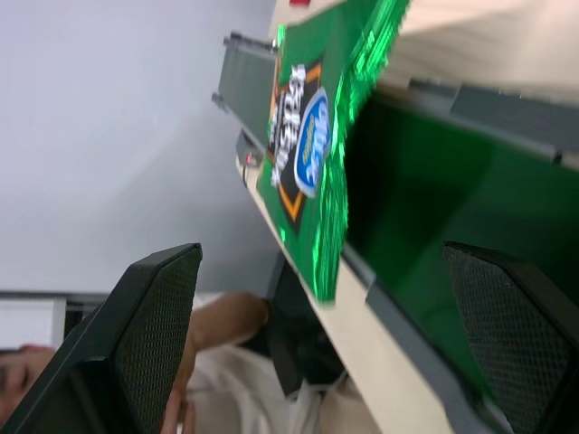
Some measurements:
### Give me the depth of point [514, 264]. Measure in centimeters. Answer in JSON.
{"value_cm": 7.6}

### Say the depth of point [510, 301]. Measure in centimeters. Answer in JSON.
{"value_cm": 7.1}

### Point [501, 319] or point [335, 96]: which one is farther away from the camera? Answer in JSON.
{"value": "point [335, 96]"}

### what depth is point [514, 284] at
Measure in centimeters. Answer in JSON.
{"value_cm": 7.0}

### Which is at a greater distance from the camera, point [543, 381] or point [485, 65]? Answer in JSON.
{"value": "point [485, 65]"}

### From point [510, 301], how far is point [335, 96] (centimeters)? Answer in JSON.
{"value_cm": 9.0}

